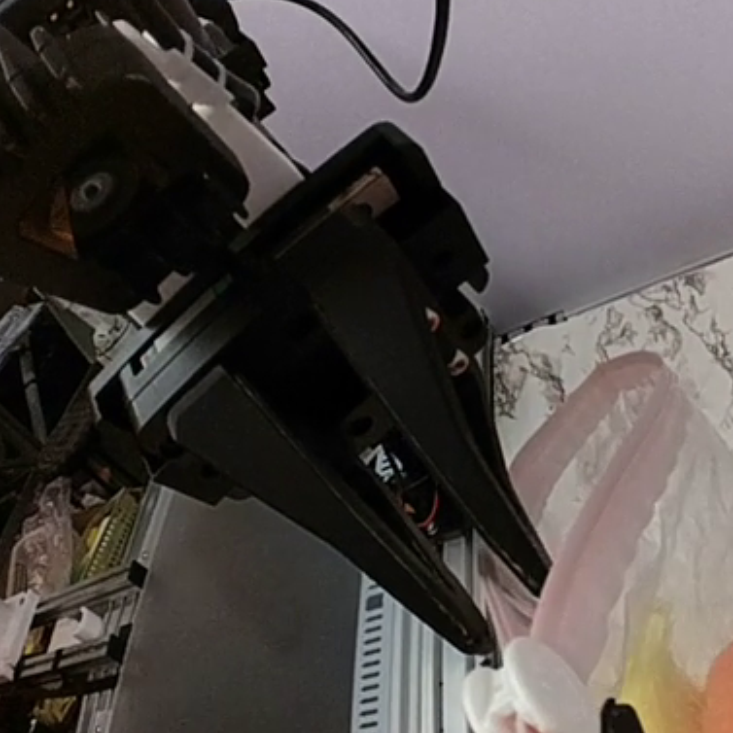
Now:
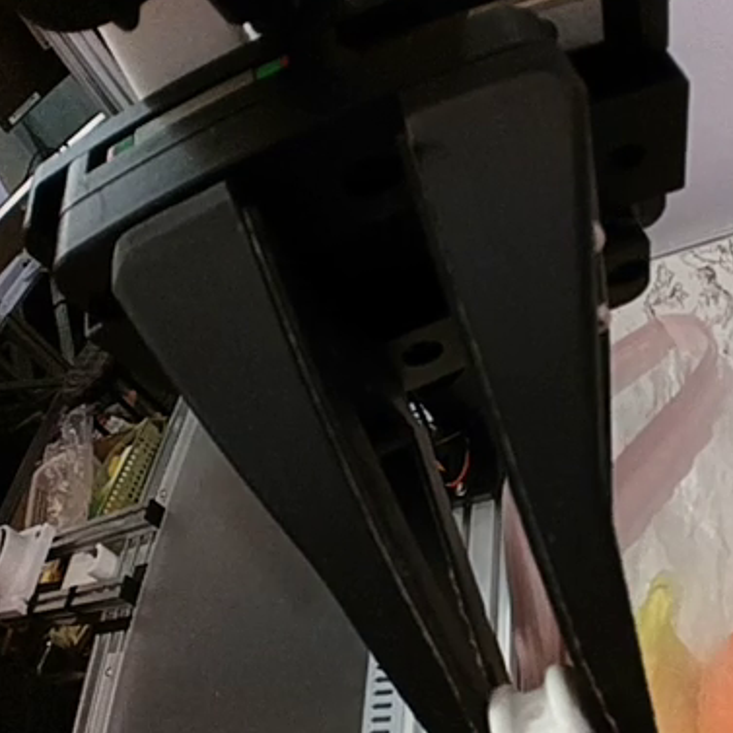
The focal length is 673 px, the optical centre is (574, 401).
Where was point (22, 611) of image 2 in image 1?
[9, 676]
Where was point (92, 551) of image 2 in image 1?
[76, 615]
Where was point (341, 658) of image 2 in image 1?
[325, 699]
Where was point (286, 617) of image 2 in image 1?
[271, 662]
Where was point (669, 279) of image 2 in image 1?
[619, 320]
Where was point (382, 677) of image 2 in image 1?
[366, 710]
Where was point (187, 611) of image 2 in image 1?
[173, 665]
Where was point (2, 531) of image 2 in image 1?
out of view
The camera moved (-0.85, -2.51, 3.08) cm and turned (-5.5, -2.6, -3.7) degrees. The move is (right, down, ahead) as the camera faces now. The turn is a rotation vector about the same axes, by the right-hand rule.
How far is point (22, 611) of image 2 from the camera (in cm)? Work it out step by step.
In image 1: (9, 676)
Lens distortion: too large to triangulate
Depth by eye ≈ 70.0 cm
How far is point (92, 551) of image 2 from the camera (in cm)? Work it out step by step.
In image 1: (76, 615)
Lens distortion: too large to triangulate
Depth by eye ≈ 73.6 cm
